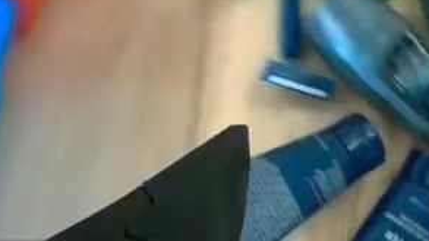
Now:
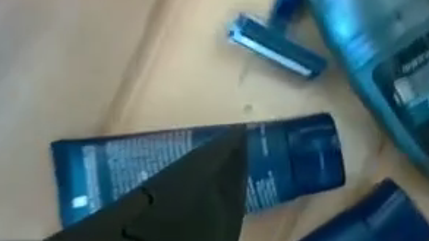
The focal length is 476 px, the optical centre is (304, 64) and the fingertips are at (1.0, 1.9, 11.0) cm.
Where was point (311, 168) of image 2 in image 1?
[363, 149]
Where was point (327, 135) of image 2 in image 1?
[360, 128]
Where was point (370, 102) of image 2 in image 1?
[379, 97]
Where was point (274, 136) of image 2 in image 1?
[327, 136]
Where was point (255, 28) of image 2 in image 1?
[280, 67]
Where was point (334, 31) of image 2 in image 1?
[339, 53]
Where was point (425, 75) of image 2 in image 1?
[409, 68]
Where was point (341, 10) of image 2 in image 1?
[338, 38]
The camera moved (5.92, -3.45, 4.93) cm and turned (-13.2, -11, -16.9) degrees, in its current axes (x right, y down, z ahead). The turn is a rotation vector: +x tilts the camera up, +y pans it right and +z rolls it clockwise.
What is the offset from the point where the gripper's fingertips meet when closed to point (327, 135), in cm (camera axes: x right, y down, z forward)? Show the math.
Match in image 1: (360, 128)
Lens distortion: small
With the camera's turn undone = (360, 128) rotated by (13.2, 11, 16.9) degrees = (448, 47)
Disparity in x = 448 − 327 = 121 px
Pixels from centre = 448 − 304 = 144 px
Depth = (focal length × move right − pixels from centre × move ahead) / disparity = (476 × 5.92 − 144 × 4.93) / 121 = (2817.92 − 709.92) / 121 = 2108 / 121 = 17.4 cm
Right of the camera = (x − centre x) × depth / focal length = (327 − 304) × 17.4 / 476 = 0.8 cm
Down from the camera = (y − centre y) × depth / focal length = (135 − 64) × 17.4 / 476 = 2.6 cm
From the fingertips = (right, down, depth) − fingertips = (0.8, 2.6, 17.4) − (1.0, 1.9, 11.0) = (-0.2, 0.7, 6.4) cm
If I closed now, would that point be between the fingertips? no
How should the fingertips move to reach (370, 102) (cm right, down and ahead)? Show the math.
Match in image 1: (379, 97)
Lens distortion: small
With the camera's turn undone = (379, 97) rotated by (13.2, 11, 16.9) degrees = (479, 23)
Disparity in x = 479 − 370 = 109 px
Pixels from centre = 479 − 304 = 175 px
Depth = (focal length × move right − pixels from centre × move ahead) / disparity = (476 × 5.92 − 175 × 4.93) / 109 = (2817.92 − 862.75) / 109 = 1955.17 / 109 = 17.9 cm
Right of the camera = (x − centre x) × depth / focal length = (370 − 304) × 17.9 / 476 = 2.5 cm
Down from the camera = (y − centre y) × depth / focal length = (102 − 64) × 17.9 / 476 = 1.4 cm
From the fingertips = (right, down, depth) − fingertips = (2.5, 1.4, 17.9) − (1.0, 1.9, 11.0) = (1.5, -0.5, 6.9) cm
If I closed now, would that point be between the fingertips? no
